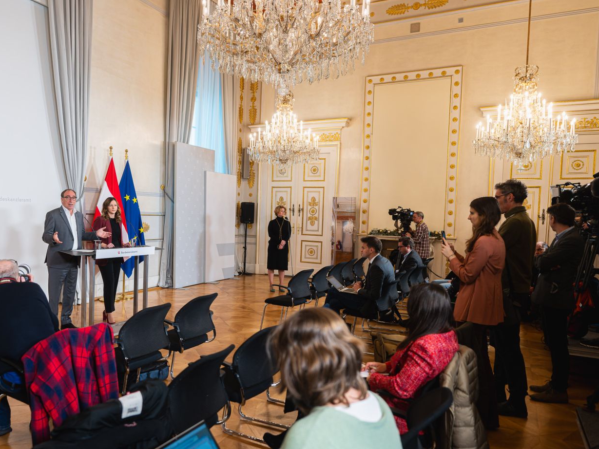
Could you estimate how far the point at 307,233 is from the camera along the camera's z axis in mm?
10319

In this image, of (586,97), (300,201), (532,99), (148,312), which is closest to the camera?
(148,312)

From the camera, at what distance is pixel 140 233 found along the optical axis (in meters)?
7.41

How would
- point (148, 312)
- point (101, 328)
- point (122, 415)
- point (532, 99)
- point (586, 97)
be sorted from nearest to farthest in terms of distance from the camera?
point (122, 415), point (101, 328), point (148, 312), point (532, 99), point (586, 97)

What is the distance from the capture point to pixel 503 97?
890cm

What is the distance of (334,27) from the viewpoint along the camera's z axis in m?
4.40

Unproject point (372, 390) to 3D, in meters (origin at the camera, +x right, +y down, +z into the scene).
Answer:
(0.35, 0.81, 2.29)

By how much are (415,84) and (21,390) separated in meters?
8.85

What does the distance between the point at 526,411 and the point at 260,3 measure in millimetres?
3925

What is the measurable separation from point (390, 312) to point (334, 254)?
156 inches

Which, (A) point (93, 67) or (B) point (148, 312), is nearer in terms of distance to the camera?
(B) point (148, 312)

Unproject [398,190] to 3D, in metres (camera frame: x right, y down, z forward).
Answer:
(1.95, -0.67, 9.58)

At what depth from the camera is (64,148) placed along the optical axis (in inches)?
245

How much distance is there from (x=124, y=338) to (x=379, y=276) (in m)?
2.72

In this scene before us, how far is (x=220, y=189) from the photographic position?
368 inches

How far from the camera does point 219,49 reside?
4563 millimetres

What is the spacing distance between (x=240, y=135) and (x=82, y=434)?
9.61 m

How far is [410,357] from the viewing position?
2159 mm

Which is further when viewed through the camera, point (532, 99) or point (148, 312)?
point (532, 99)

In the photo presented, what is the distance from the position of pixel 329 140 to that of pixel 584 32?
4.72 m

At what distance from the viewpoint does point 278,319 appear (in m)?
6.04

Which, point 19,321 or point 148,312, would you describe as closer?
point 19,321

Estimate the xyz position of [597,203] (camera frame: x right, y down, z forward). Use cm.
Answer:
(167, -12, 282)
